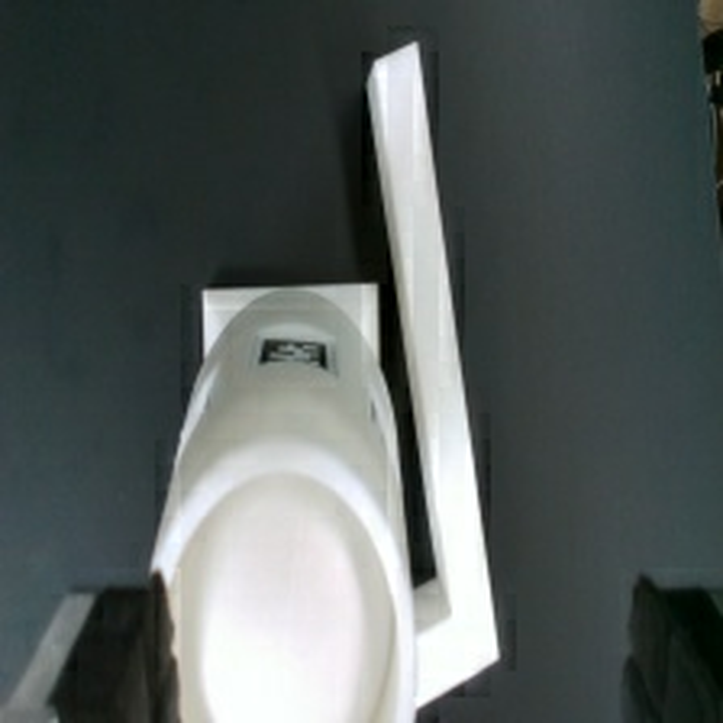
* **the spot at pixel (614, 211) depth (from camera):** 274 mm.
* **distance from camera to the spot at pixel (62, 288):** 243 mm.
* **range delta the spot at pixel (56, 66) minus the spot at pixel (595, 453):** -43 mm.
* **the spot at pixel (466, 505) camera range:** 241 mm.
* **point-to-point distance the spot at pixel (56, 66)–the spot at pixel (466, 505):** 224 mm.
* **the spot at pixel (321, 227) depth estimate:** 256 mm.
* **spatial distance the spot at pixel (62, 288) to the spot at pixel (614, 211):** 280 mm.
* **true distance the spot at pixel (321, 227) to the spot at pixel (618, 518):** 186 mm.
